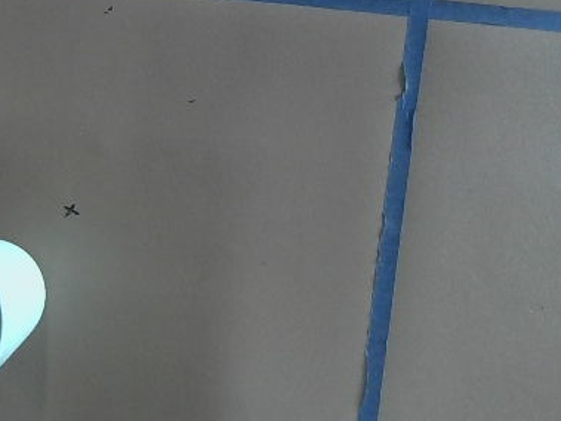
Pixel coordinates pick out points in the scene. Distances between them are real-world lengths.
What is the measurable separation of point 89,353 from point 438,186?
0.199m

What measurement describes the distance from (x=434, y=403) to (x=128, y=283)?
6.59 inches

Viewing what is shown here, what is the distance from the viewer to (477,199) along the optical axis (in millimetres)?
354

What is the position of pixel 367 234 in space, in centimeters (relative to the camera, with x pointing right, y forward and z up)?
(4.4, 35.3, -1.2)

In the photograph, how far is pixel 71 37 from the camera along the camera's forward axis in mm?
349

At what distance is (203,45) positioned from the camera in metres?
0.350

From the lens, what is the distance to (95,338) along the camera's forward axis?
353mm

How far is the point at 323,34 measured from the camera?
1.151 ft

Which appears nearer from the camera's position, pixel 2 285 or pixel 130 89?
pixel 2 285

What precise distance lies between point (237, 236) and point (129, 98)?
91mm

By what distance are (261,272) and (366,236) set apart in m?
0.057

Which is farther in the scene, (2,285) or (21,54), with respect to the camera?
(21,54)

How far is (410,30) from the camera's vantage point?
13.83 inches

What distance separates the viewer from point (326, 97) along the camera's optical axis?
352mm

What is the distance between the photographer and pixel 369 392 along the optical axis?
0.355 metres

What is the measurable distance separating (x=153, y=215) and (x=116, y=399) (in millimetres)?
98

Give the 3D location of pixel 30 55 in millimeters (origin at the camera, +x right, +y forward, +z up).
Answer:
(-131, 349, 81)

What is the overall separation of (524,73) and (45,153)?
0.815 ft

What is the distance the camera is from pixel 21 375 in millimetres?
352

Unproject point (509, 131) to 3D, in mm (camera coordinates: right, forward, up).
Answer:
(115, 353, 40)
